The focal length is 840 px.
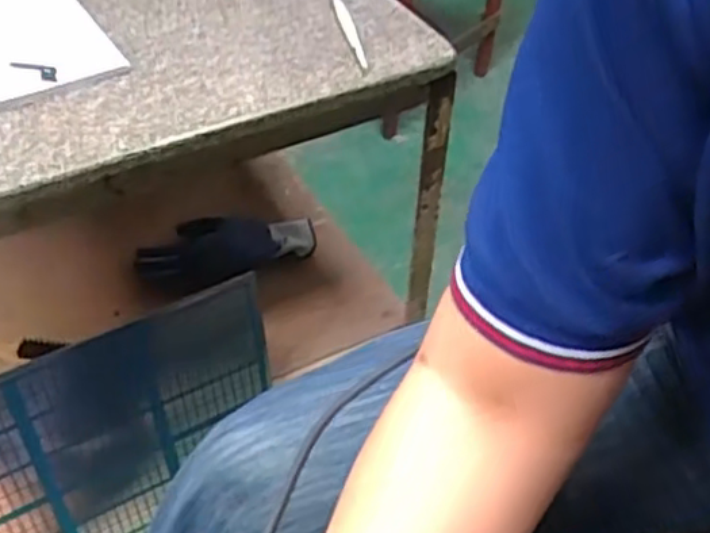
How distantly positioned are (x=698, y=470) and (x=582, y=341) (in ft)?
0.814

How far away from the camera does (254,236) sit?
3.583ft

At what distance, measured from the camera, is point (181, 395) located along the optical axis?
85.2cm

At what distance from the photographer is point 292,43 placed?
74.6 centimetres

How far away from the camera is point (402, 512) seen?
1.196 feet

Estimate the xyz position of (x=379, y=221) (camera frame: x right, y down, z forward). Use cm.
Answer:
(4.1, -7.6, 142.6)

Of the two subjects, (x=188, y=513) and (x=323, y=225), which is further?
(x=323, y=225)

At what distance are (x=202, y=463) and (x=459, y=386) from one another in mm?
238

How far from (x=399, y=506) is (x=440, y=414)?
1.69 inches

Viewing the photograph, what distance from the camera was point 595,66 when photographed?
27.9cm

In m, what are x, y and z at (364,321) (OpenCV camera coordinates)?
(0.011, 0.065, 1.012)

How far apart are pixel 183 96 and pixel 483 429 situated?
1.415 ft

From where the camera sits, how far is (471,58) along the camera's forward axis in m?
1.705

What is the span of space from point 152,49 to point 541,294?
52.0 centimetres

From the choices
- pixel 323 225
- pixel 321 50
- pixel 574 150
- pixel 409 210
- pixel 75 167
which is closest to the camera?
pixel 574 150

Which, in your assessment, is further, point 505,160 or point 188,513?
point 188,513

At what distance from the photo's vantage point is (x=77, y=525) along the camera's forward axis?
2.830 ft

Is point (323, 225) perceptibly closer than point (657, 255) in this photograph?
No

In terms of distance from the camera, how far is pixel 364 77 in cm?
71.2

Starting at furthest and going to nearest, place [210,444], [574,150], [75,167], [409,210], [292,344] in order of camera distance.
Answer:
[409,210] → [292,344] → [75,167] → [210,444] → [574,150]

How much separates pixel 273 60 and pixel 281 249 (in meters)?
0.388

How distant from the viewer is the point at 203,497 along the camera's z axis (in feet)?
1.778

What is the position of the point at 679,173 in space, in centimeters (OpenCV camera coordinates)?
(10.5, -3.0, 27.7)
